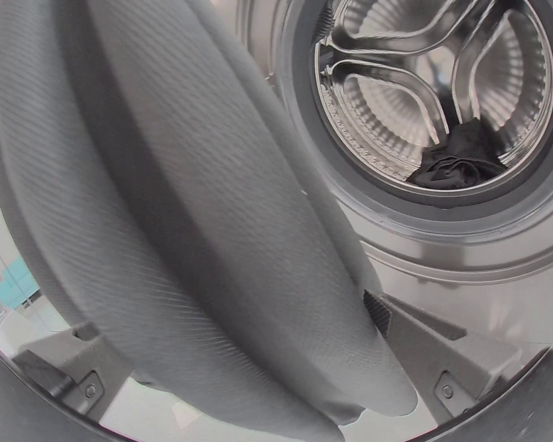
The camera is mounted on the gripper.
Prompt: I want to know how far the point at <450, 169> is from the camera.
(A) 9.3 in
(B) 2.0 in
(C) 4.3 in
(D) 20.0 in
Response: A

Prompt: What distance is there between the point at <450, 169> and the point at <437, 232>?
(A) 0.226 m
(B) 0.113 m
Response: B

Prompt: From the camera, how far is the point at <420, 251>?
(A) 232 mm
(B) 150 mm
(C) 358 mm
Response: A

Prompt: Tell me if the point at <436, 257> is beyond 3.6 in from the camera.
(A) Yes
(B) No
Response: A

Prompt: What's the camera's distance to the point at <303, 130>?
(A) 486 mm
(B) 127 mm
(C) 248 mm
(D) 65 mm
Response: C

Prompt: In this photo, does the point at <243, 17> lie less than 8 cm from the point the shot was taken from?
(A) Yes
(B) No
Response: B

